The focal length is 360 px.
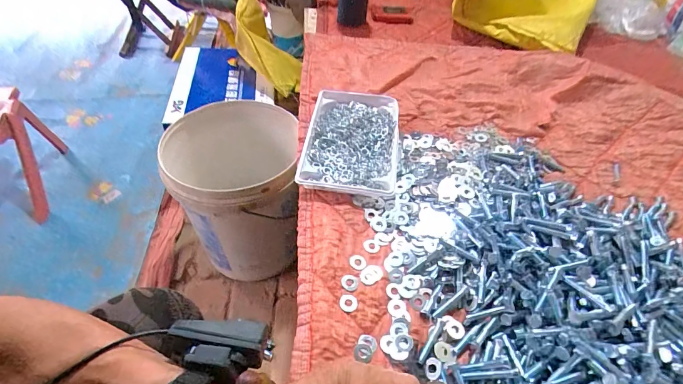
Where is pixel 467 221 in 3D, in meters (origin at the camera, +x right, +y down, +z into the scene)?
(0.172, 0.040, 0.496)

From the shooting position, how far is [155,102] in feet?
3.98

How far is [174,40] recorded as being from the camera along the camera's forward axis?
4.667ft

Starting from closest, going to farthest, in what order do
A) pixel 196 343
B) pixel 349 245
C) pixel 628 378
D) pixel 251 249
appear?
1. pixel 196 343
2. pixel 628 378
3. pixel 349 245
4. pixel 251 249

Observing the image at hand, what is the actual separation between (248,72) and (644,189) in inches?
37.87

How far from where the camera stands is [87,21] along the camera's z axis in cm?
139.2

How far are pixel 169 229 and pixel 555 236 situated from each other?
36.16 inches

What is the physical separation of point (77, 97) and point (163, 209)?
1.806ft

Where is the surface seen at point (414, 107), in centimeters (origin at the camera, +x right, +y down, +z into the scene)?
(13.7, -15.8, 67.6)

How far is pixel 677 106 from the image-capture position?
0.66 m

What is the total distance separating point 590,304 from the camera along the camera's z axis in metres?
0.40

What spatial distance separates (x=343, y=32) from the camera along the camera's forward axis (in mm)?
832

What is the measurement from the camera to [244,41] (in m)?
0.93

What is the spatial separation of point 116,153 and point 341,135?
33.73 inches

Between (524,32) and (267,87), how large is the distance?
2.088 ft

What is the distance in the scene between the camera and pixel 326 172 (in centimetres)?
55.9

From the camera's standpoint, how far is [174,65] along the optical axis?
1310 mm

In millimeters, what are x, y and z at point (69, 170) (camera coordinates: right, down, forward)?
(-805, -64, 1076)

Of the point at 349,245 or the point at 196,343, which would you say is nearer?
the point at 196,343

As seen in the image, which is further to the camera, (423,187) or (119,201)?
(119,201)

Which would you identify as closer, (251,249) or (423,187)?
(423,187)

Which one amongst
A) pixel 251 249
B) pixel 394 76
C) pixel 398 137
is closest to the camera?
pixel 398 137

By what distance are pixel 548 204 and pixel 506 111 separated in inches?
9.04
